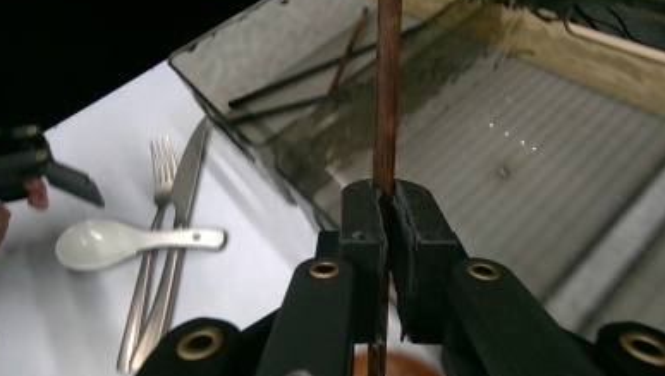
camera to the surface at (262,64) distance pls
No need to be exact. 15 inches.
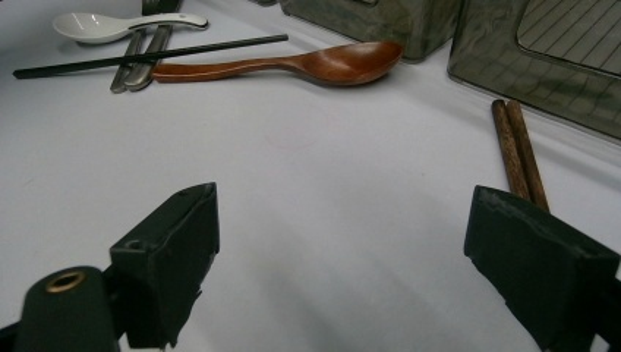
camera to the surface at (191,47) distance pls
No need to be exact. 10 inches.
